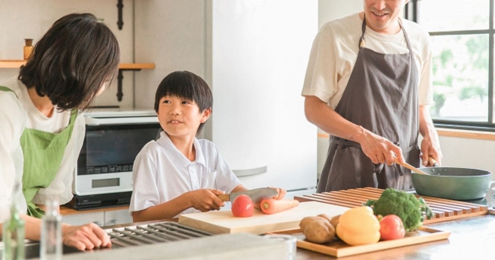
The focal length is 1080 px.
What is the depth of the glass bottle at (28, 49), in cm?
445.4
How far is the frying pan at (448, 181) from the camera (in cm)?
295.2
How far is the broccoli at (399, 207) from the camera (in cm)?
244.3
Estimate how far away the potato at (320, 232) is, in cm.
232.5
